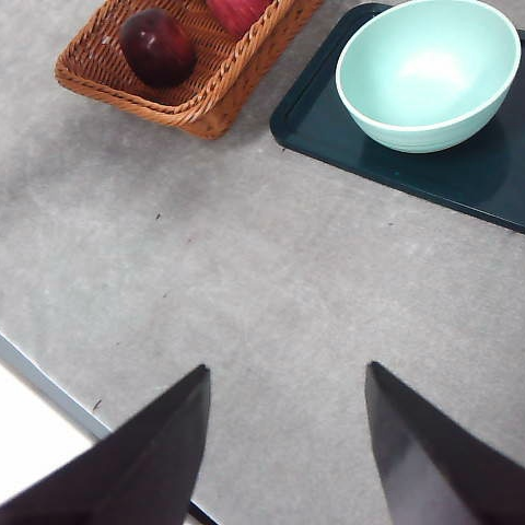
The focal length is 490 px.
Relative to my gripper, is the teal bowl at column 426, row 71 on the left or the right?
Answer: Right
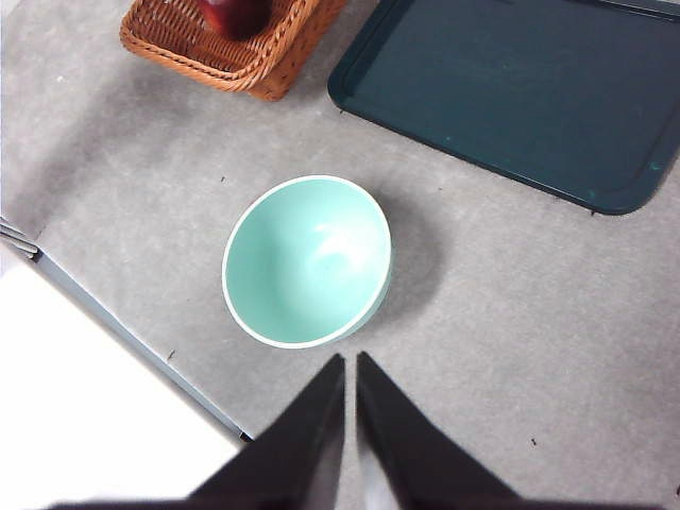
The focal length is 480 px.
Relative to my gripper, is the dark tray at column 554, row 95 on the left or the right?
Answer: Right
